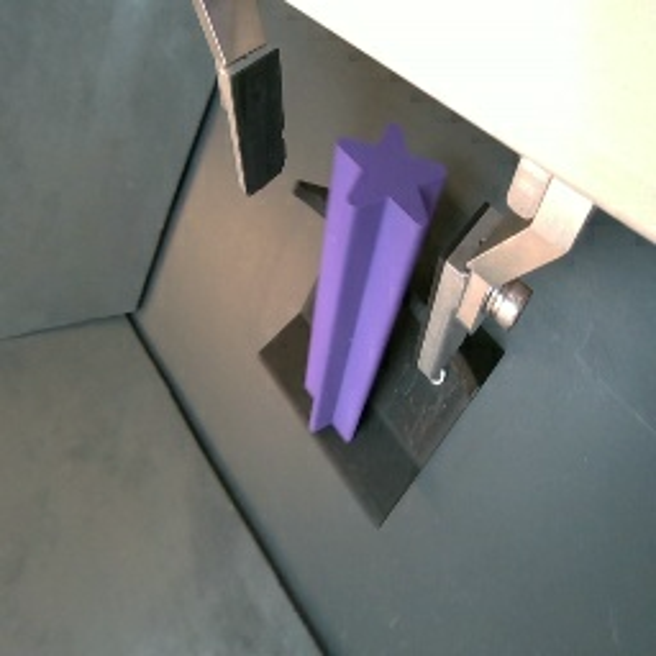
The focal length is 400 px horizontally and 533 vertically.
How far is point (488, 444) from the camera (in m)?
0.243
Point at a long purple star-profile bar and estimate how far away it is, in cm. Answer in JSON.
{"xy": [383, 198], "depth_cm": 14.2}
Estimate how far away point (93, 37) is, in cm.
30.6
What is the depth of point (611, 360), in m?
0.207
